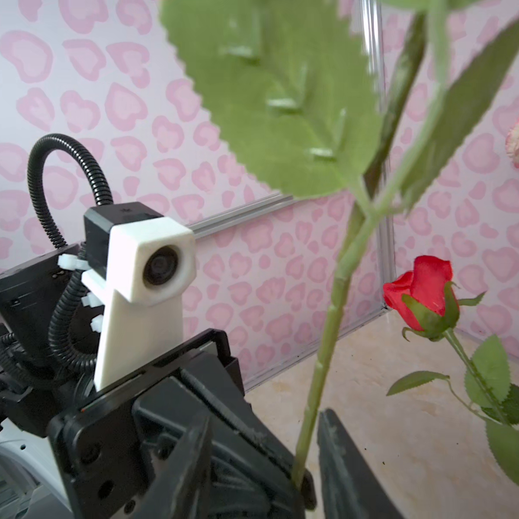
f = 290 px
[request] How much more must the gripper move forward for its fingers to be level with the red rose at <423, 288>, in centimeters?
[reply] 14.0
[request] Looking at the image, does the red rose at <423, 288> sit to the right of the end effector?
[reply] yes
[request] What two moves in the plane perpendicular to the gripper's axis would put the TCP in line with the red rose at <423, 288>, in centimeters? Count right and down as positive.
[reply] 13.5, 3.8
